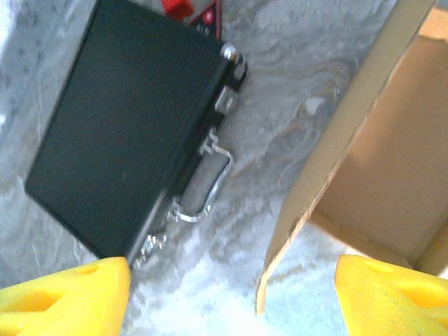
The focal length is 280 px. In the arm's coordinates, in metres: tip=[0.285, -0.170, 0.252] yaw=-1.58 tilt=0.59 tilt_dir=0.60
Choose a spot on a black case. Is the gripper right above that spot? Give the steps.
Black case: pixel (119, 132)
Spot straight below the gripper: (306, 204)
Gap right in the picture ≈ -0.204 m
Gap up in the picture ≈ 0.085 m
Picture right, in the arm's axes = (cos(yaw), sin(yaw)) = (cos(-1.58), sin(-1.58)) = (-0.009, -1.000)
Picture up, in the arm's axes = (-sin(yaw), cos(yaw)) = (1.000, -0.009)
Move = gap right × picture right + gap up × picture up = -0.204 × (-0.009, -1.000) + 0.085 × (1.000, -0.009) = (0.087, 0.203) m
Goal = tip + move = (0.285, -0.170) + (0.087, 0.203) = (0.372, 0.033) m
Length of the move = √(0.087² + 0.203²) = 0.221 m
Lined up (within 0.02 m)? 0.221 ≥ 0.02, so no
